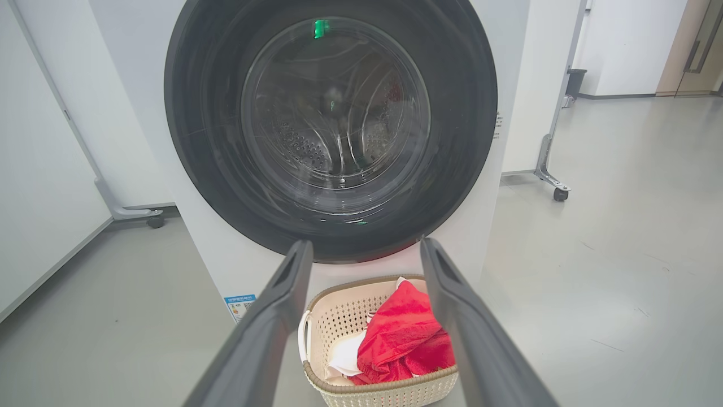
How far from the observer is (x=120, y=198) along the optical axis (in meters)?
0.908

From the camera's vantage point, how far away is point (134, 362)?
0.561m

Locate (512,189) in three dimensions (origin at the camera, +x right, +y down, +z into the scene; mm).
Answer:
(623, -123, 1150)

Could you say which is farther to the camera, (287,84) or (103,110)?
(103,110)

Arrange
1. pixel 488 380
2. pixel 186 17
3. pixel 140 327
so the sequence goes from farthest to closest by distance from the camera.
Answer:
pixel 140 327 → pixel 186 17 → pixel 488 380

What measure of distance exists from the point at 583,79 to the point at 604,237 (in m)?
2.577

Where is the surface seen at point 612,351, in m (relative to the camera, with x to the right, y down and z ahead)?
(0.495, 0.265, 0.529)

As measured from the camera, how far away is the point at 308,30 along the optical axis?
1.181 ft

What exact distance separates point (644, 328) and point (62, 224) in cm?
149.7

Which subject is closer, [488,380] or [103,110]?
[488,380]

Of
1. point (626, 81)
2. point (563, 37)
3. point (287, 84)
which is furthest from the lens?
point (626, 81)

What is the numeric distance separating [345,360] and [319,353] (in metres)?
0.052

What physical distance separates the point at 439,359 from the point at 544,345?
26.3cm

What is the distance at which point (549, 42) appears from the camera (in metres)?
0.918

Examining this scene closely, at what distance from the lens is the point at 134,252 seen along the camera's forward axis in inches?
34.88

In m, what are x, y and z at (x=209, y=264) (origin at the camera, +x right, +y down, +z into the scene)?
(-0.298, 0.090, 0.531)

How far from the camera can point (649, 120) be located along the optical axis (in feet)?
6.549

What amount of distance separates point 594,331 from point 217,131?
81.1 centimetres

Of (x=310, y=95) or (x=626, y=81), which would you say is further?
(x=626, y=81)

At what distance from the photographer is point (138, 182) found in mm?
884

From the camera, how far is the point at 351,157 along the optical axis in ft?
1.589

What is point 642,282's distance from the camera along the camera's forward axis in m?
0.675

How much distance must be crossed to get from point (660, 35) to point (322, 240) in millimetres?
3639
